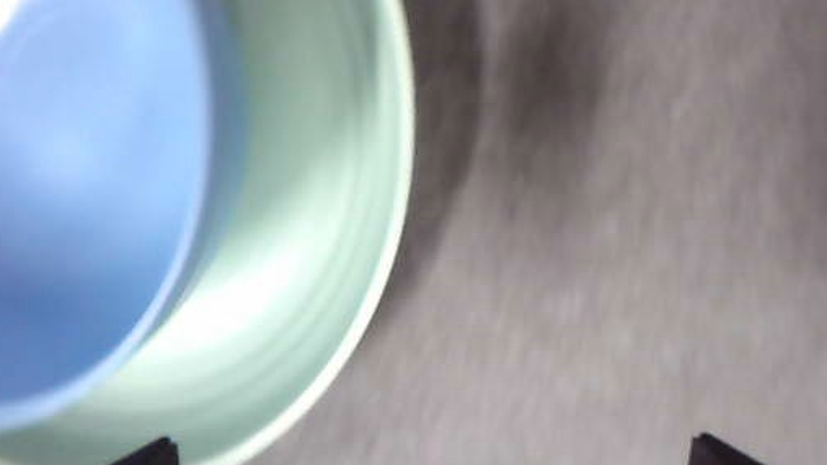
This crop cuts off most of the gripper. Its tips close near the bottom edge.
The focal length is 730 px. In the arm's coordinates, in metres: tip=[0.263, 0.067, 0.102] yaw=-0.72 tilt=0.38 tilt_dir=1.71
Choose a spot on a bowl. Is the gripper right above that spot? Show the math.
Bowl: at (28, 172)
Spot straight below the gripper: (517, 360)
Error right in the image ≈ -0.142 m
Error up in the image ≈ 0.048 m
Image right, in the arm's axes = (cos(yaw), sin(yaw)) = (cos(-0.72), sin(-0.72)) = (0.752, -0.659)
Image up, in the arm's axes = (-sin(yaw), cos(yaw)) = (0.659, 0.752)
Move = error right × image right + error up × image up = -0.142 × (0.752, -0.659) + 0.048 × (0.659, 0.752) = (-0.075, 0.130) m
New position = tip + move = (0.263, 0.067) + (-0.075, 0.130) = (0.188, 0.197) m
Length of the move = √((-0.075)² + 0.130²) = 0.150 m
Lined up (within 0.02 m)? 0.150 ≥ 0.02, so no
